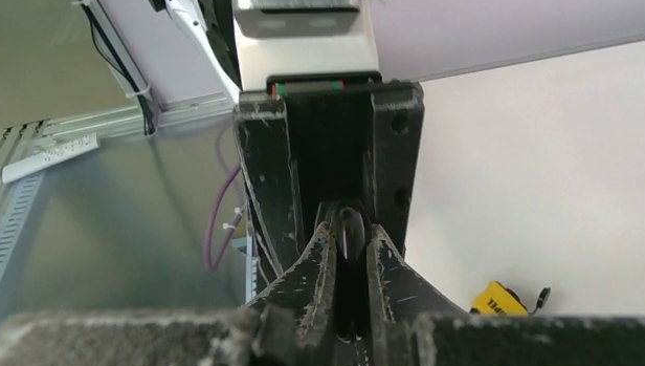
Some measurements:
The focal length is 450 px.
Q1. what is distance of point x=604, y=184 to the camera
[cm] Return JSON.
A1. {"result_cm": 54.3}

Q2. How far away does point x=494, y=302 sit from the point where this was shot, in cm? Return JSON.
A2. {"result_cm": 44.9}

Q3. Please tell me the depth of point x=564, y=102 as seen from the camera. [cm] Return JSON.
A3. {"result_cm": 64.7}

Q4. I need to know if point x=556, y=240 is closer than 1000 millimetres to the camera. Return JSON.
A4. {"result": true}

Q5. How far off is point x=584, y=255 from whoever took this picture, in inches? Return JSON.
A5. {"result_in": 19.2}

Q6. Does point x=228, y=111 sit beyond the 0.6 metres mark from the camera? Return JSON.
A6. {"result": true}

